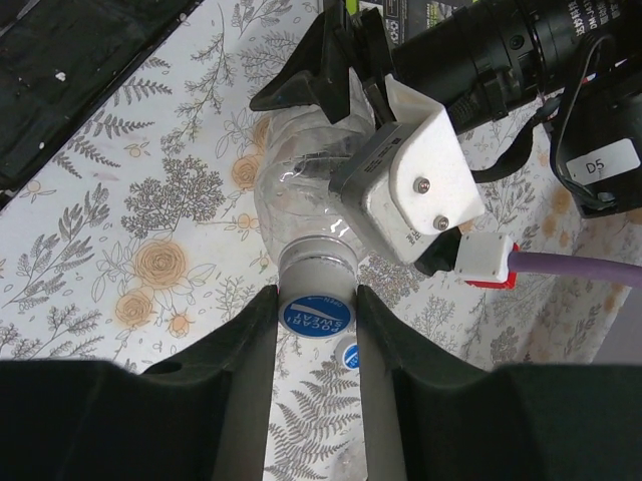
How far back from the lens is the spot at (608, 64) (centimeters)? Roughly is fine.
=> Maybe 16 centimeters.
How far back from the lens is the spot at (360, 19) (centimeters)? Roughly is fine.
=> Maybe 22 centimeters.
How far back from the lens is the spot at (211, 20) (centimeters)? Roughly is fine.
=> Maybe 32 centimeters.
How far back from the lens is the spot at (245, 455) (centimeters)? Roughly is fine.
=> Maybe 8 centimeters.
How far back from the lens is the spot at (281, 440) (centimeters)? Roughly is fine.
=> Maybe 39 centimeters.
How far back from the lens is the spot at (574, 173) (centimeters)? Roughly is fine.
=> Maybe 18 centimeters.
